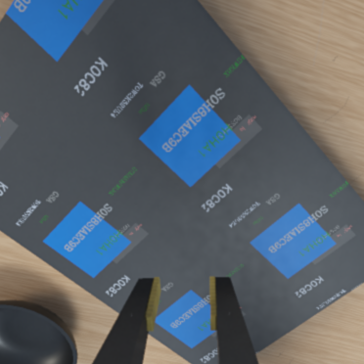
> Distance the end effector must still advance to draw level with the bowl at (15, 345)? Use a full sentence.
The approach depth from the fingertips to the bowl at (15, 345) is about 0.081 m.
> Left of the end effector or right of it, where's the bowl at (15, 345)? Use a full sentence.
With the gripper as reference, the bowl at (15, 345) sits to the left.
